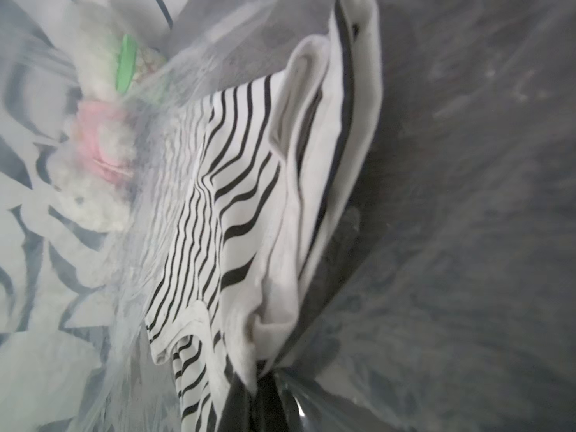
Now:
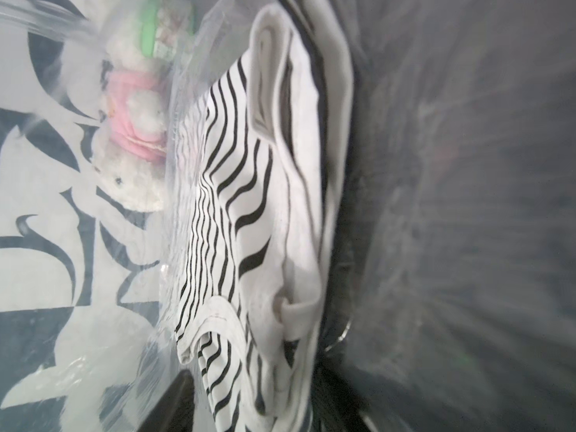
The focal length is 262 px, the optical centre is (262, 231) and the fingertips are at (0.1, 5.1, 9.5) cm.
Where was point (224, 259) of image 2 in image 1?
[212, 265]
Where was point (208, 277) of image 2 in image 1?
[195, 280]
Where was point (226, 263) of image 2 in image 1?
[214, 270]
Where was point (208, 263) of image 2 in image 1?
[197, 266]
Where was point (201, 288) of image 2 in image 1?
[185, 289]
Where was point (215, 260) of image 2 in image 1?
[205, 264]
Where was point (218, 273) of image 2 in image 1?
[205, 278]
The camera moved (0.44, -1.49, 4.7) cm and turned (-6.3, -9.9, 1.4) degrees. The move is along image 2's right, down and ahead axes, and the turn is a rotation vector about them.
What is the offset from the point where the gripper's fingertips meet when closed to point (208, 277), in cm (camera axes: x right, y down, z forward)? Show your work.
Match in image 1: (195, 280)
Lens distortion: small, but non-square pixels can throw off triangulation
Estimated depth ≈ 17.9 cm
Right of the camera ≈ -3.7 cm
Down from the camera ≈ 2.9 cm
Offset = (right, down, depth) - fingertips = (-3.7, 2.9, 17.9) - (0.1, 5.1, 9.5) = (-3.8, -2.2, 8.4) cm
Between the fingers? no
